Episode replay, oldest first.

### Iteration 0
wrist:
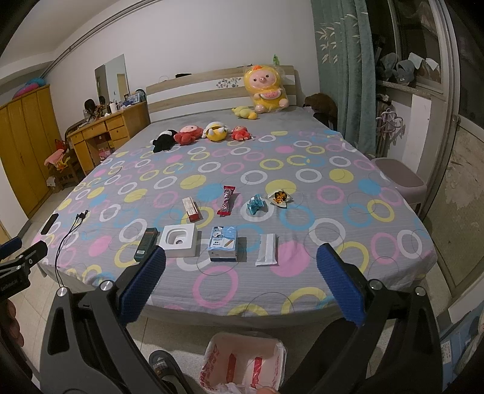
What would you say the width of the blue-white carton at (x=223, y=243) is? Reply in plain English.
The blue-white carton at (x=223, y=243) has a width of 0.066 metres.

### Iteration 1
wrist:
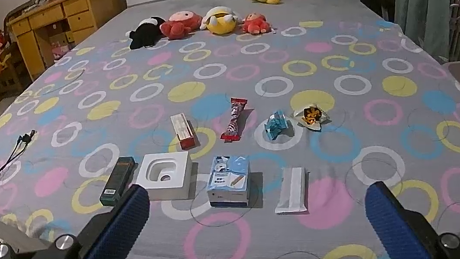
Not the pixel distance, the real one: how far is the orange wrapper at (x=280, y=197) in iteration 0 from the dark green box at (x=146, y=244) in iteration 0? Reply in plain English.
Taking depth into account, the orange wrapper at (x=280, y=197) in iteration 0 and the dark green box at (x=146, y=244) in iteration 0 are 0.426 metres apart.
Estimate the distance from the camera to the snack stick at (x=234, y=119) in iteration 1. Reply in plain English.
Relative to the camera, the snack stick at (x=234, y=119) in iteration 1 sits at a depth of 0.578 metres.
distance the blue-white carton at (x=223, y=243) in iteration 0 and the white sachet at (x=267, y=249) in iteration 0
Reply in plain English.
The actual distance between the blue-white carton at (x=223, y=243) in iteration 0 and the white sachet at (x=267, y=249) in iteration 0 is close to 0.105 metres.
